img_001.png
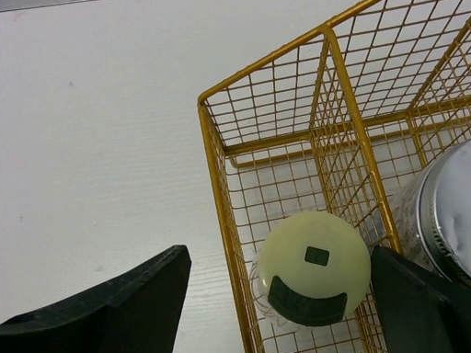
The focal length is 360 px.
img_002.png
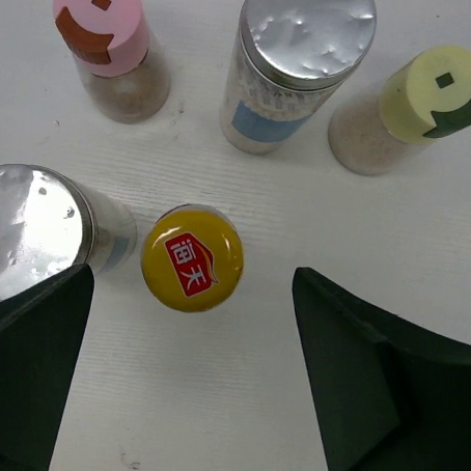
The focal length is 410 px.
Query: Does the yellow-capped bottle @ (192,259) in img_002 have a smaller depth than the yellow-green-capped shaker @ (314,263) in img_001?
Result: Yep
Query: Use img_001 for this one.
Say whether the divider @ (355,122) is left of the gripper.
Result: Nope
